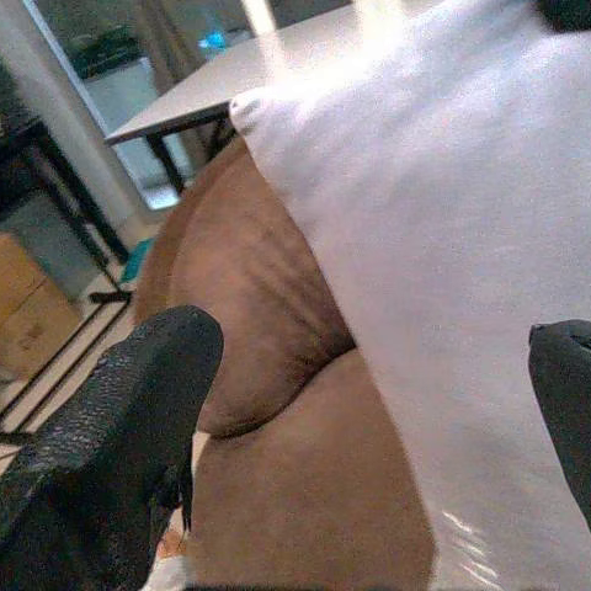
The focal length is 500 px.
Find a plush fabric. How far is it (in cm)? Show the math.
Location: (245, 265)
Endpoints: (183, 202), (287, 403)
Size in pixels = sqrt((287 - 183)**2 + (403 - 202)**2) = 226 px
True size ~ 32.3 cm
Depth = focal length * true size / size in pixels = 500 * 32.3 / 226 = 71.5 cm
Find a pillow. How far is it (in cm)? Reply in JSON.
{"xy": [467, 184], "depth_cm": 20.4}
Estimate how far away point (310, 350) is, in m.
0.750
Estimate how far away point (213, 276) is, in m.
0.658
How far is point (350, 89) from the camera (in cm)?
21.5
